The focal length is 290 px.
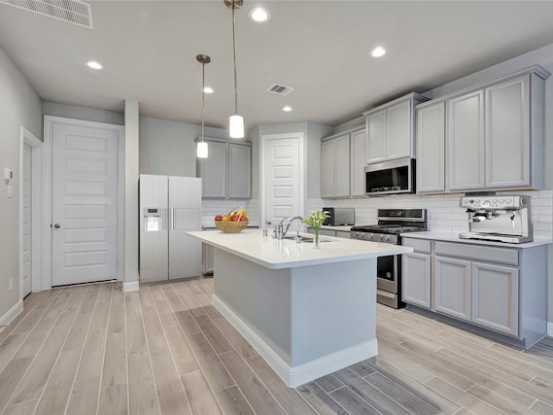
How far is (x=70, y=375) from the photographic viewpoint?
6.84 feet

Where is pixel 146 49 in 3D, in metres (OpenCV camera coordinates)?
(-1.24, -1.51, 2.85)

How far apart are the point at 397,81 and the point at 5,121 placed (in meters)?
4.13

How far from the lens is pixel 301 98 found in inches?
158

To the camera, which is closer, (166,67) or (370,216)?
(166,67)

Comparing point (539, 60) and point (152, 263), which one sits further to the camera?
point (152, 263)

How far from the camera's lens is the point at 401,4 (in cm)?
211

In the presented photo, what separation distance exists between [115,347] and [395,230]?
9.77ft

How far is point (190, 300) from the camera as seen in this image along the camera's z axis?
146 inches

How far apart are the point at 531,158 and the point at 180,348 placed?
3.43 meters

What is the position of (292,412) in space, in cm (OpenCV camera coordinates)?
(9, 116, 165)

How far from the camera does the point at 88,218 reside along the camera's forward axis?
456 centimetres

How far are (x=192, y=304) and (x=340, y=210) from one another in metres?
2.70

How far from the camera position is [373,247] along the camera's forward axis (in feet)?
6.73

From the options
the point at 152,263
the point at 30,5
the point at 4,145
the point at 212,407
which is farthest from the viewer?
the point at 152,263

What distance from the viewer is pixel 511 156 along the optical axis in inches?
100

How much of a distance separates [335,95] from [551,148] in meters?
2.37

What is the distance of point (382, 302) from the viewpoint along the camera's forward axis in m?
3.47

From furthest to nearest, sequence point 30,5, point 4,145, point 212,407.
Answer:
point 4,145 → point 30,5 → point 212,407

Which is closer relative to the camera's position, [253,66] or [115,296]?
[253,66]

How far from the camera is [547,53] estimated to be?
2539mm

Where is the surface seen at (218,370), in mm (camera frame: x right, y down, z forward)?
(-412, 1168, 2106)

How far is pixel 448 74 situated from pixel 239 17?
2.32 meters
